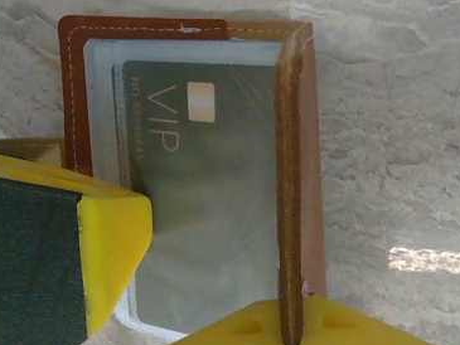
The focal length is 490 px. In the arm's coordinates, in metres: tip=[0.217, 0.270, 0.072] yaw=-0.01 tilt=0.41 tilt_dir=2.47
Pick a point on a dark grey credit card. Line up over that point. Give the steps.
Dark grey credit card: at (197, 130)
Spot straight below the gripper: (353, 222)
Offset right in the image ≈ -0.042 m
Offset up in the image ≈ 0.029 m
Image right, in the arm's axes = (cos(yaw), sin(yaw)) = (cos(-0.01), sin(-0.01)) = (1.000, -0.010)
Image up, in the arm's axes = (-sin(yaw), cos(yaw)) = (0.010, 1.000)
Move = offset right × image right + offset up × image up = -0.042 × (1.000, -0.010) + 0.029 × (0.010, 1.000) = (-0.042, 0.029) m
Goal = tip + move = (0.217, 0.270) + (-0.042, 0.029) = (0.175, 0.299) m
Length of the move = √((-0.042)² + 0.029²) = 0.051 m
Lined up already (within 0.02 m)? 0.051 ≥ 0.02, so no
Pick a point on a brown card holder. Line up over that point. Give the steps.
Brown card holder: at (298, 283)
Spot straight below the gripper: (353, 222)
Offset right in the image ≈ 0.005 m, after correcting for the viewing angle (in raw pixels, the point is left of the landing spot)
Offset up in the image ≈ 0.014 m, after correcting for the viewing angle (in raw pixels, the point is below the landing spot)
Image right, in the arm's axes = (cos(yaw), sin(yaw)) = (cos(-0.01), sin(-0.01)) = (1.000, -0.010)
Image up, in the arm's axes = (-sin(yaw), cos(yaw)) = (0.010, 1.000)
Move = offset right × image right + offset up × image up = 0.005 × (1.000, -0.010) + 0.014 × (0.010, 1.000) = (0.005, 0.014) m
Goal = tip + move = (0.217, 0.270) + (0.005, 0.014) = (0.222, 0.284) m
Length of the move = √(0.005² + 0.014²) = 0.015 m
Lined up already (within 0.02 m)? 0.015 < 0.02, so yes
